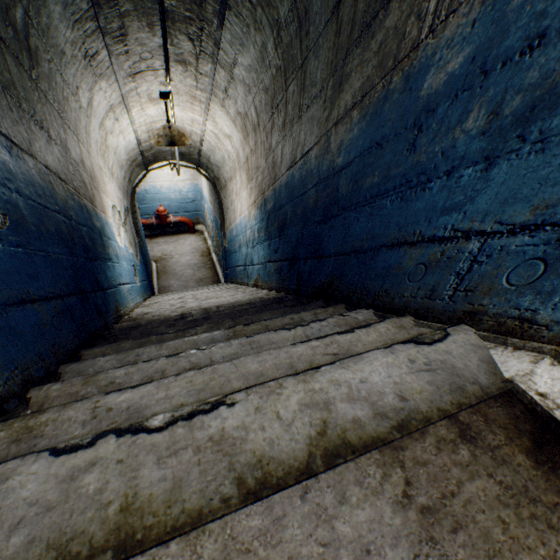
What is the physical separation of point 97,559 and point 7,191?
57.4 inches

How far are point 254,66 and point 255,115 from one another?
49 cm

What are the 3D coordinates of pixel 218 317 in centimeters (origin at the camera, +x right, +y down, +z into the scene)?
(-50, 30, 228)

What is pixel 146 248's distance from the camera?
6.81m

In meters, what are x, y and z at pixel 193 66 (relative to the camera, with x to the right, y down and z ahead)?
(-0.82, -2.04, 2.68)

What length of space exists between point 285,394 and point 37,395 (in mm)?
1052

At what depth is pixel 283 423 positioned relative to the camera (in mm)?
765

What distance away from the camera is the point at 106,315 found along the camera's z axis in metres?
2.43

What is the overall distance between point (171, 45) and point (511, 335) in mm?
3178

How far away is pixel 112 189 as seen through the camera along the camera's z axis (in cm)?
369

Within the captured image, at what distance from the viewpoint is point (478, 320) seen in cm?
109

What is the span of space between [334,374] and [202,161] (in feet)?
15.6

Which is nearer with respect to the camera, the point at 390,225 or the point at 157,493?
the point at 157,493

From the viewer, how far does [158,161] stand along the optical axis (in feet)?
15.6

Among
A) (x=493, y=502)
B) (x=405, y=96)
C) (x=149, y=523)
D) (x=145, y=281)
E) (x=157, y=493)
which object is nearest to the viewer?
(x=149, y=523)

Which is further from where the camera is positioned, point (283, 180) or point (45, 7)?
point (283, 180)

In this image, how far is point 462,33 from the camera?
0.97m

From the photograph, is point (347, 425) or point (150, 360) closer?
point (347, 425)

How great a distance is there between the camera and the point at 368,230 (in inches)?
63.2

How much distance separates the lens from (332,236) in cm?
198

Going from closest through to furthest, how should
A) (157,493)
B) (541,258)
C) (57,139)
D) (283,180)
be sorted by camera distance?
(157,493)
(541,258)
(57,139)
(283,180)

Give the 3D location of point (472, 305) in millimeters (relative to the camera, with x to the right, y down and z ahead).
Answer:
(756, 101, 1098)

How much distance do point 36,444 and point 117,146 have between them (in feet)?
12.1
